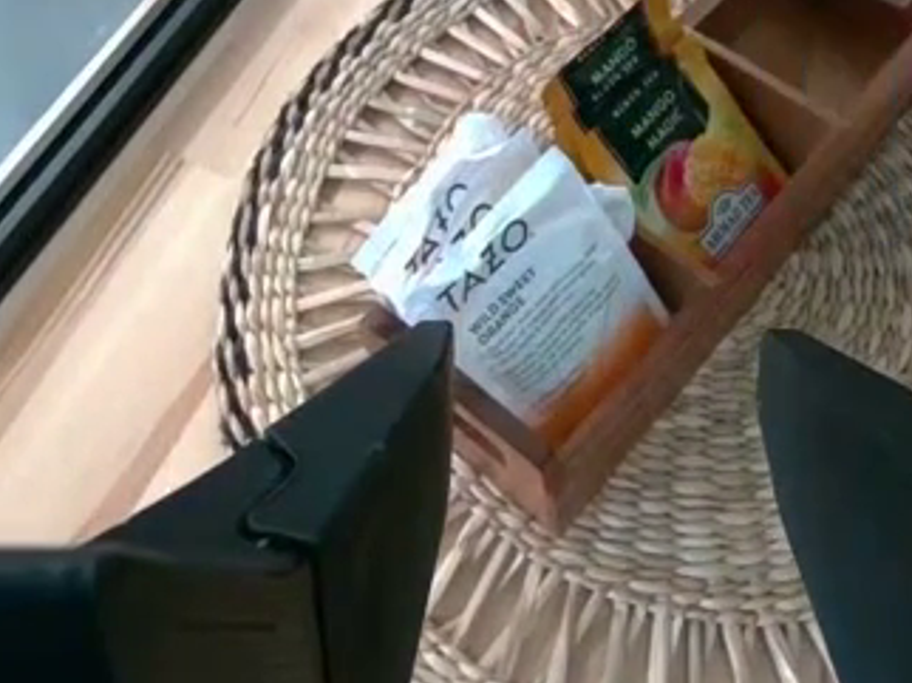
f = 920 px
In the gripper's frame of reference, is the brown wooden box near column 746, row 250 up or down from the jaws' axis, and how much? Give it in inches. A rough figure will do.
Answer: You'd move 2 inches down.
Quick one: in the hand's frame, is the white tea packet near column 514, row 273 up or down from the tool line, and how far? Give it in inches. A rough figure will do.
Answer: Shift 2 inches down.
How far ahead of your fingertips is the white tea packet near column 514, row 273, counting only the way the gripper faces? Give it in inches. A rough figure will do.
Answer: Around 5 inches forward.
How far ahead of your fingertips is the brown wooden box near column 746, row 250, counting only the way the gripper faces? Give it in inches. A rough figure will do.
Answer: Around 7 inches forward.
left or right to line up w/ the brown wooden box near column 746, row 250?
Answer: Right, as far as I can tell.
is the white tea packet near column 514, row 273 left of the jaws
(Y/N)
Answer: Y
